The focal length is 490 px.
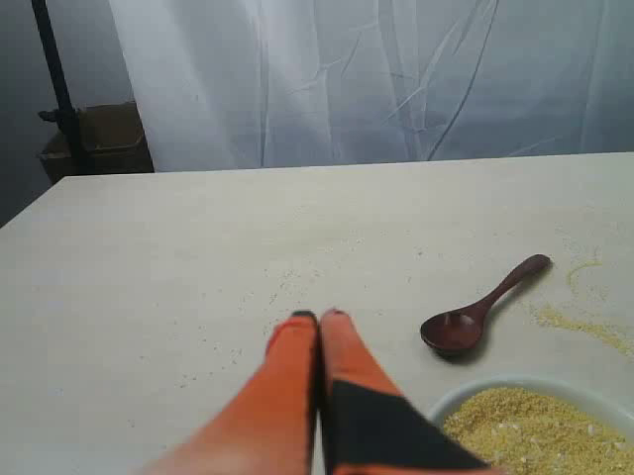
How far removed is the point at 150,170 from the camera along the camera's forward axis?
33.69 inches

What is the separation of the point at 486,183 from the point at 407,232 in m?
0.15

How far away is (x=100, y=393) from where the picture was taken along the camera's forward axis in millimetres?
358

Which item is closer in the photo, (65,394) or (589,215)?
(65,394)

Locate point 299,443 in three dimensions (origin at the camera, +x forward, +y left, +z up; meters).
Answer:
(0.066, 0.002, -0.030)

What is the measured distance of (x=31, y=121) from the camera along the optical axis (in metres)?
0.89

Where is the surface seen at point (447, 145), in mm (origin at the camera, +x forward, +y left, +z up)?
(808, -217, 116)

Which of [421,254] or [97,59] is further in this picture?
[97,59]

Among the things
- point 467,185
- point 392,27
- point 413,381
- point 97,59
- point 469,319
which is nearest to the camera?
point 413,381

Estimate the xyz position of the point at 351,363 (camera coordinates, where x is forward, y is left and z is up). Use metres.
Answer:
(0.090, -0.006, -0.027)

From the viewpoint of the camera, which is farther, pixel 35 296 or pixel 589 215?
pixel 589 215

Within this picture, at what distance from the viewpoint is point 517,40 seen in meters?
0.71

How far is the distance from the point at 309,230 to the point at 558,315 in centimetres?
25.7

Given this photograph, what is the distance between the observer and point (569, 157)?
0.66 meters

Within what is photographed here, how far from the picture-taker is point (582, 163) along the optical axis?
63.6 cm

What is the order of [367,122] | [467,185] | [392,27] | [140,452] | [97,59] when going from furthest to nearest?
[97,59] → [367,122] → [392,27] → [467,185] → [140,452]

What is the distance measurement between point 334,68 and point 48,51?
1.398 ft

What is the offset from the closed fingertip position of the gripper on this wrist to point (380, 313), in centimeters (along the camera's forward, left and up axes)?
(29.0, -5.3, -5.0)

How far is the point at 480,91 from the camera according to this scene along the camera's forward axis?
2.485 ft

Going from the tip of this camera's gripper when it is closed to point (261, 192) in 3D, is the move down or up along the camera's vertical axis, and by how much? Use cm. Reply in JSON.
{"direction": "up", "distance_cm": 6.2}

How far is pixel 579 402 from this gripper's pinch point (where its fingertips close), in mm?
209

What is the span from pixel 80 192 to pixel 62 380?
36.5 cm

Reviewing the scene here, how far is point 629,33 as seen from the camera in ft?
2.27

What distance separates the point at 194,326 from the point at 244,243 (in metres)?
0.13

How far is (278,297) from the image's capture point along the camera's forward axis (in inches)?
17.29

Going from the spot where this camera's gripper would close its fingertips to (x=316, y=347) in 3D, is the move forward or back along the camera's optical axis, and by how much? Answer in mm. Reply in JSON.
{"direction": "back", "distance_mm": 22}

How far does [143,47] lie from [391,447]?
783mm
